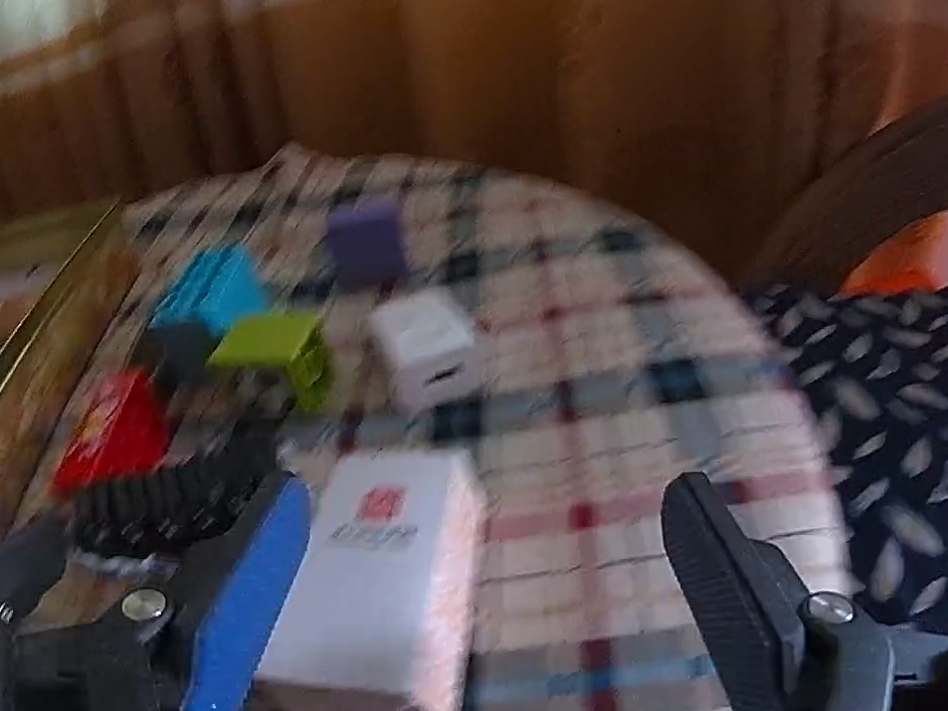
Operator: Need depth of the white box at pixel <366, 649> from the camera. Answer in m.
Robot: 0.124m.
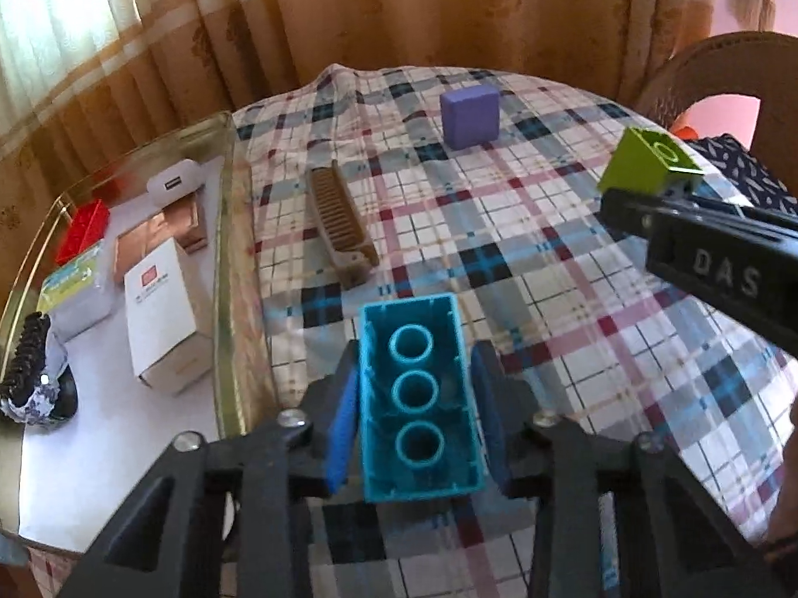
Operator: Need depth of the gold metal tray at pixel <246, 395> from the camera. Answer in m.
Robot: 0.105m.
